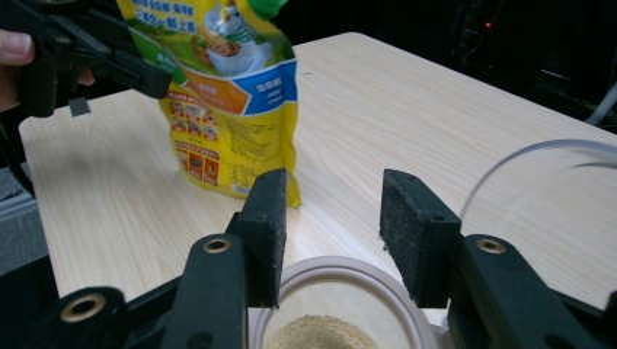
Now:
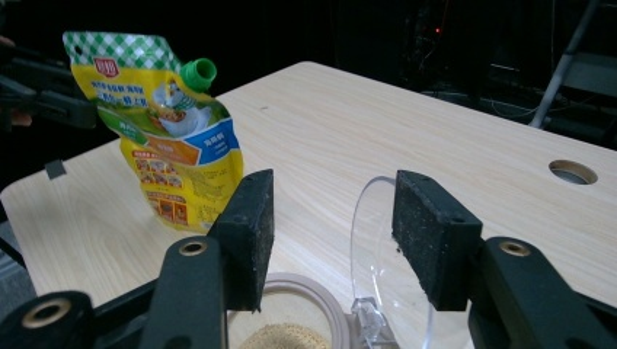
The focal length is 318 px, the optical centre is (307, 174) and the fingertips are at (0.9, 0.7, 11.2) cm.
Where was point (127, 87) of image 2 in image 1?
[173, 6]
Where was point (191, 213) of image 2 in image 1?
[223, 172]
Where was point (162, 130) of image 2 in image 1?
[208, 65]
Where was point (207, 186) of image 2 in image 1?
[248, 143]
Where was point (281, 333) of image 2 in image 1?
[324, 328]
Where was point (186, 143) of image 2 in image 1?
[235, 85]
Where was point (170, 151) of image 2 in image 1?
[213, 94]
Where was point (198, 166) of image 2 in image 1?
[243, 116]
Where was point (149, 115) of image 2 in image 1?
[195, 45]
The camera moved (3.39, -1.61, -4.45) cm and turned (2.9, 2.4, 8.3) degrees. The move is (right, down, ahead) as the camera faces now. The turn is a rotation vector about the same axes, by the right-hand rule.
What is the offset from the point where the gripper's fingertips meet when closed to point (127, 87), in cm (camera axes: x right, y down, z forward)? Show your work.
Match in image 1: (173, 6)
Lens distortion: small
Without the rotation = (173, 6) rotated by (-2.9, -2.4, -8.3) degrees = (139, 45)
Disparity in y = 45 - 87 = -42 px
Pixels from centre = 45 - 174 = -129 px
Depth = (focal length * move down - pixels from centre * move ahead) / disparity = (318 * (-1.61) - (-129) * (-4.45)) / (-42) = (-511.98 - 574.05) / (-42) = -1086.03 / (-42) = 25.9 cm
Right of the camera ≈ -14.8 cm
Down from the camera ≈ -7.1 cm
From the fingertips = (right, down, depth) - fingertips = (-14.8, -7.1, 25.9) - (0.9, 0.7, 11.2) = (-15.7, -7.8, 14.7) cm
Between the fingers? no
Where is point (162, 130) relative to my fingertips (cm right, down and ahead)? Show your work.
Match in image 1: (208, 65)
Lens distortion: small
Without the rotation = (208, 65) rotated by (-2.9, -2.4, -8.3) degrees = (181, 97)
Disparity in y = 97 - 130 = -33 px
Pixels from centre = 97 - 174 = -77 px
Depth = (focal length * move down - pixels from centre * move ahead) / disparity = (318 * (-1.61) - (-77) * (-4.45)) / (-33) = (-511.98 - 342.65) / (-33) = -854.63 / (-33) = 25.9 cm
Right of the camera ≈ -12.0 cm
Down from the camera ≈ -3.6 cm
From the fingertips = (right, down, depth) - fingertips = (-12.0, -3.6, 25.9) - (0.9, 0.7, 11.2) = (-12.9, -4.3, 14.7) cm
Between the fingers? no
